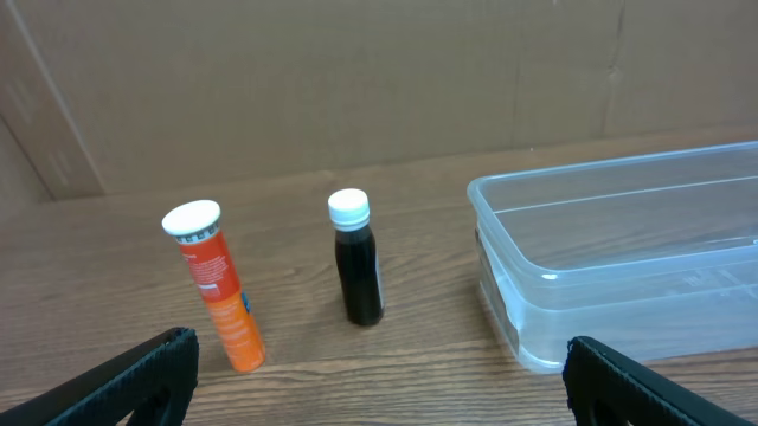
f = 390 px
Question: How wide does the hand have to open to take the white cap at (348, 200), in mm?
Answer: I'd put it at 29 mm.

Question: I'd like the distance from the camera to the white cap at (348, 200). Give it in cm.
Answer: 28.0 cm from the camera.

